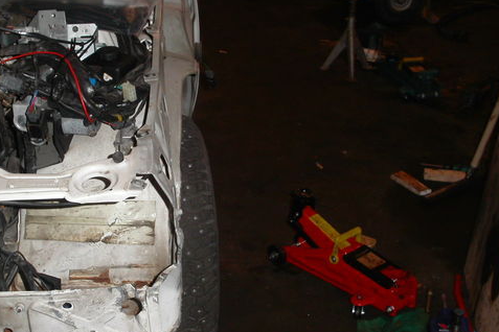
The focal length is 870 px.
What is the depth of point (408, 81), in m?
3.685
